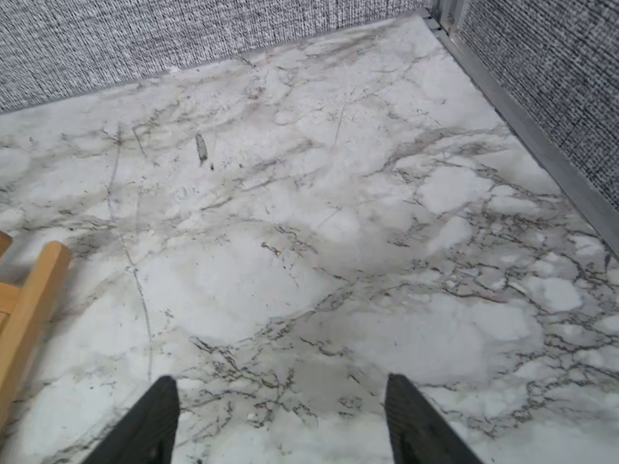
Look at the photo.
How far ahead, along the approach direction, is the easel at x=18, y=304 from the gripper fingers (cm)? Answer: About 12.0 centimeters along the axis.
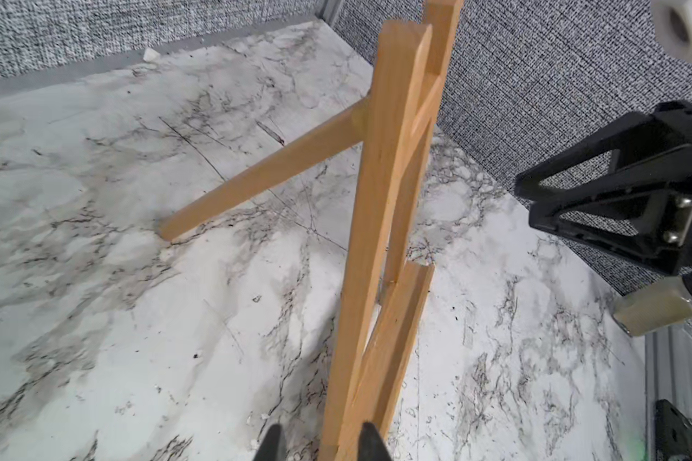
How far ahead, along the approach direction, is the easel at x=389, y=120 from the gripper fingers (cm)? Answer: About 7.5 centimeters along the axis.
